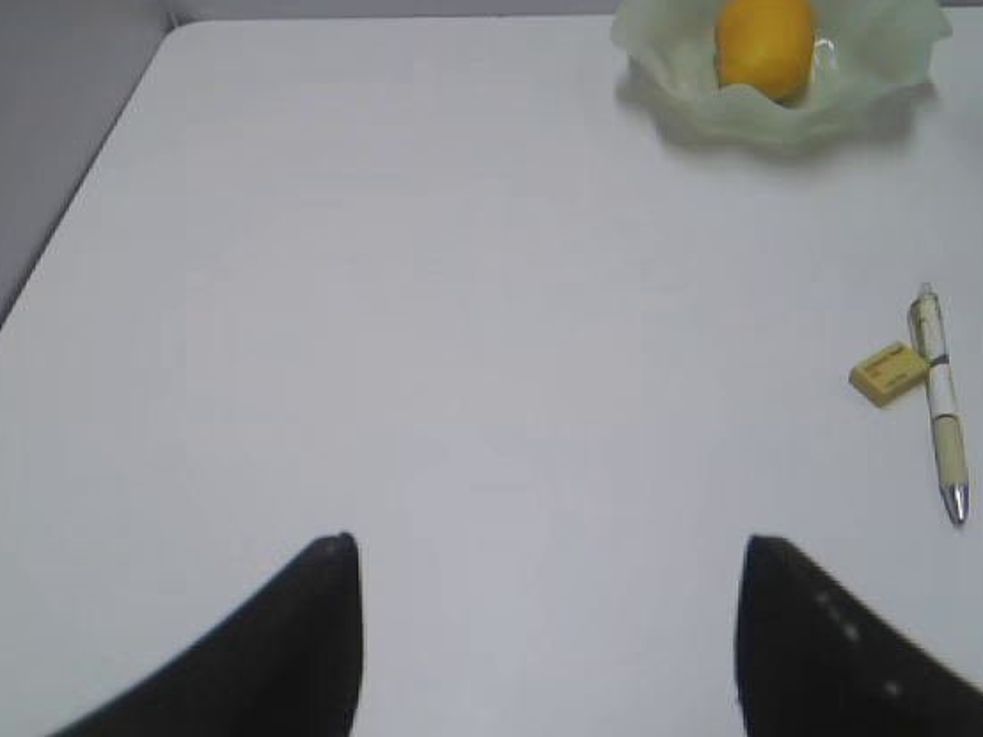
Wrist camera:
will need to grip the eraser near (895,370), how wide is it
Tell me briefly. Answer: Somewhere near 2.3 cm.
Depth of the eraser near (895,370) from the viewer? Answer in a sentence. Answer: I'd estimate 42.7 cm.
Figure out the length of the eraser near (895,370). Tell me briefly. Answer: Maybe 3.4 cm.
